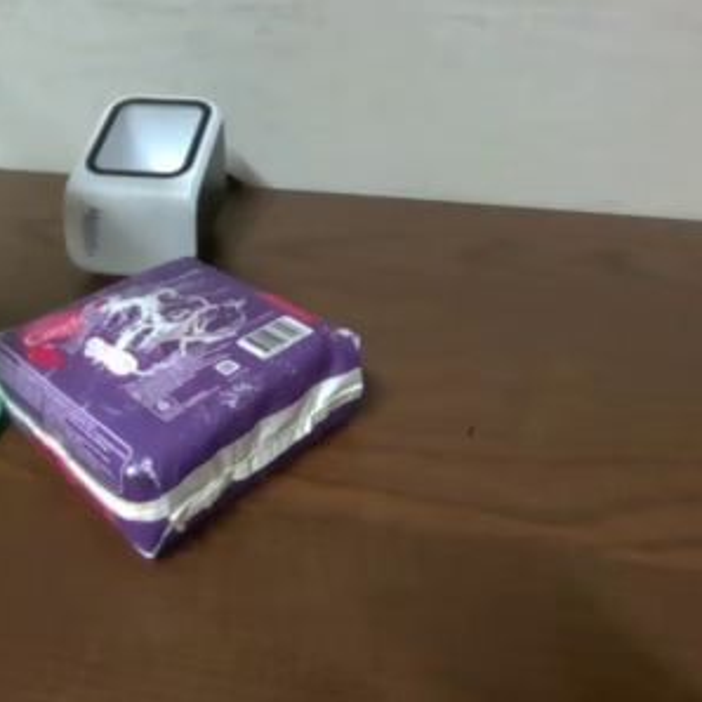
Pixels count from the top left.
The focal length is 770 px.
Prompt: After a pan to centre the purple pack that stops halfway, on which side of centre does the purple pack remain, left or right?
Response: left

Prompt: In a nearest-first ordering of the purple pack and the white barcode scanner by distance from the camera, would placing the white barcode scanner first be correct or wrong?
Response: wrong

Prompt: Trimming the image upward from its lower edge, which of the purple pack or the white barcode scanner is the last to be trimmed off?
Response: the white barcode scanner

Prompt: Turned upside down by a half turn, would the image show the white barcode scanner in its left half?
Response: no

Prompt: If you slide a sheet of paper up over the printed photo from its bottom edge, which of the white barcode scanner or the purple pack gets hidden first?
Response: the purple pack

